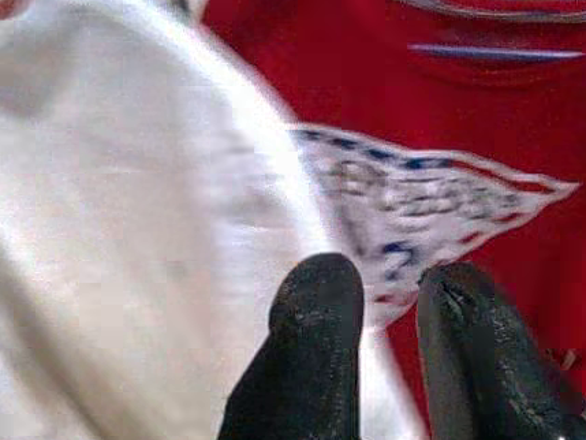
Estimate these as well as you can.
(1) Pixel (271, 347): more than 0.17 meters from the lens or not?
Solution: No
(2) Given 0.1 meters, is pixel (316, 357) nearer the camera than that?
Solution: Yes
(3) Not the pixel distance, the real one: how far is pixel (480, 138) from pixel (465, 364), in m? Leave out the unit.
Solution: 0.35
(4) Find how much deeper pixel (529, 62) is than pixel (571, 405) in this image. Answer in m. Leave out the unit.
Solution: 0.29
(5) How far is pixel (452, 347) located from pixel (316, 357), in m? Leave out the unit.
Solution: 0.02
